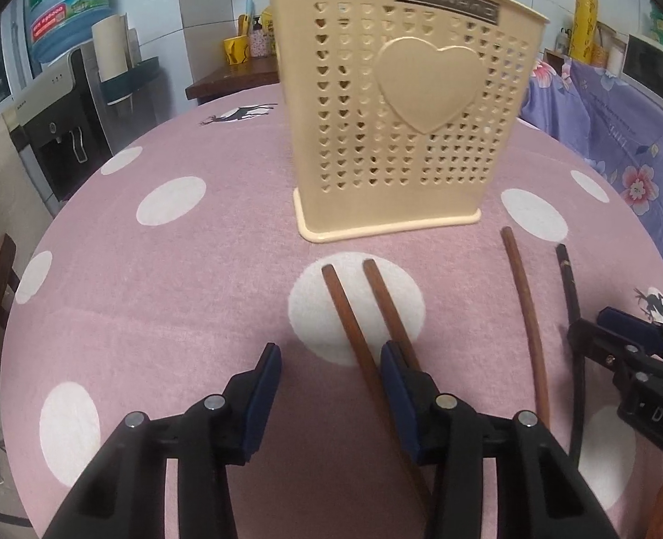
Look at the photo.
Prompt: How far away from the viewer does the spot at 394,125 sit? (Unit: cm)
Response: 12

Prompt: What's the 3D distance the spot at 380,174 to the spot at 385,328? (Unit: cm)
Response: 8

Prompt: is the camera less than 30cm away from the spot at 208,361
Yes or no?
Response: Yes

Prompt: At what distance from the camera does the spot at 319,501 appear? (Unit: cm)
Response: 9

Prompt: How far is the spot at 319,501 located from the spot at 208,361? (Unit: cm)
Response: 8

